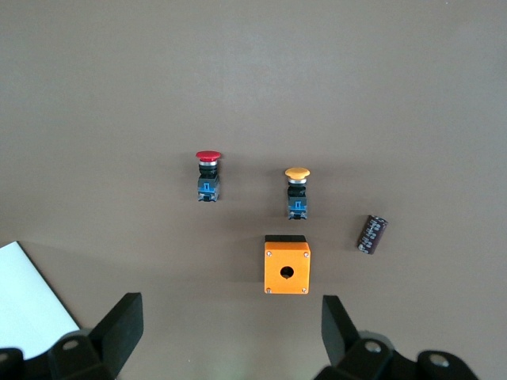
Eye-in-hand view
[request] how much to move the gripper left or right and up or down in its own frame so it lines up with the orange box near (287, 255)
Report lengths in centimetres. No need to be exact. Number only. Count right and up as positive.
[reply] [6, -8]
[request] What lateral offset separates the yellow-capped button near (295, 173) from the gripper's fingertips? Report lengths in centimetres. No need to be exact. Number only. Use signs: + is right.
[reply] 8
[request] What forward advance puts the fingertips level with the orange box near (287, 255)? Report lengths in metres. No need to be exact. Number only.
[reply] 0.31
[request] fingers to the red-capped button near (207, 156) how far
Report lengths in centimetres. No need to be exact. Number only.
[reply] 34
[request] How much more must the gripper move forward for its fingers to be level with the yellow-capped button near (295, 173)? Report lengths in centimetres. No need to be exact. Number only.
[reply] 32
